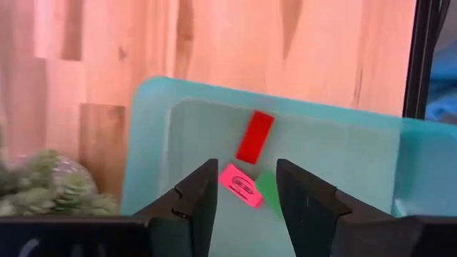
Cropping in from just one edge, from which edge, bottom or top, would the red block at <255, 137> survive longer than the pink eraser at <240, 183>? Answer: Bottom.
In a NumPy image array indexed as img[row, col] with row 0 at the top, is the row index of the red block at <255, 137> smaller than that of the green eraser at <270, 189>? Answer: Yes.
